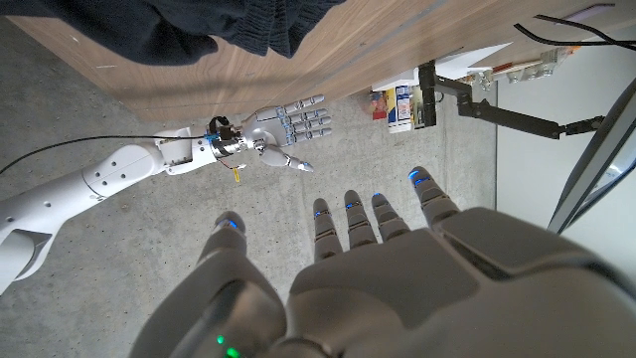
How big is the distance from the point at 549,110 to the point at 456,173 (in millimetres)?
730

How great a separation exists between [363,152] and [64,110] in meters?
1.184

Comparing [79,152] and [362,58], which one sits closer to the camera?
[362,58]

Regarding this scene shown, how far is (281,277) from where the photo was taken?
108.7 cm

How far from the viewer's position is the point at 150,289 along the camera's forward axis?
0.835 m

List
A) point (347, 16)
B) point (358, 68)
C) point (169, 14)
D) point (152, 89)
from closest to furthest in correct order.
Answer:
point (169, 14)
point (347, 16)
point (152, 89)
point (358, 68)

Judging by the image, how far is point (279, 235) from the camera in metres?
1.062

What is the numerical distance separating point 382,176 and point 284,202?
63.1cm

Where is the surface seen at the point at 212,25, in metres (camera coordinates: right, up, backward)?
(-0.084, 0.118, -0.172)

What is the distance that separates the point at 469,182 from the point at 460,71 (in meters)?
1.060

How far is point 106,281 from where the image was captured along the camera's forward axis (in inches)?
30.33

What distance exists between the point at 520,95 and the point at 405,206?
125.4 cm

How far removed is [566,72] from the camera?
1.476 metres

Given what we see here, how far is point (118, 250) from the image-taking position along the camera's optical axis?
2.548ft

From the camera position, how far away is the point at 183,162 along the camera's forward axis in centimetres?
48.9

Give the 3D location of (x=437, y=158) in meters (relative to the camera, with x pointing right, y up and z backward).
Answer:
(0.846, 0.205, -1.569)

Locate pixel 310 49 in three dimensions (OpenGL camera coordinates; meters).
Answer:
(-0.015, 0.231, -0.393)

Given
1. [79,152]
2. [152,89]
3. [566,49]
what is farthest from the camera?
[566,49]

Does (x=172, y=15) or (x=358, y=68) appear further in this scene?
(x=358, y=68)

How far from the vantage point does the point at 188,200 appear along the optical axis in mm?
862

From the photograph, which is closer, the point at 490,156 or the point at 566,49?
the point at 566,49

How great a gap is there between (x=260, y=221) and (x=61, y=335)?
0.721 m

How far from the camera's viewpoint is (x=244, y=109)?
84.6 cm
